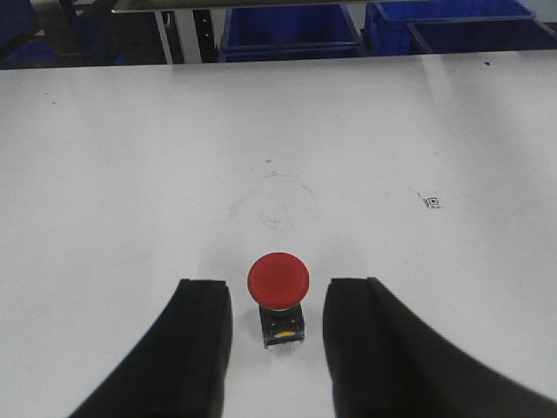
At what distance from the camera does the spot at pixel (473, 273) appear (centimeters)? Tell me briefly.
Its depth is about 35.6 cm.
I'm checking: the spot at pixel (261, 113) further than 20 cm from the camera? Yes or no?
yes
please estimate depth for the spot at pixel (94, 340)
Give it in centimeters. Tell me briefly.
32.3 cm.
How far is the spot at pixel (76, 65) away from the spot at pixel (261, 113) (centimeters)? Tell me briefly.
I get 33.6 cm.
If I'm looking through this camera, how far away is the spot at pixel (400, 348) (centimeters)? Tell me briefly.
7.9 cm, roughly.
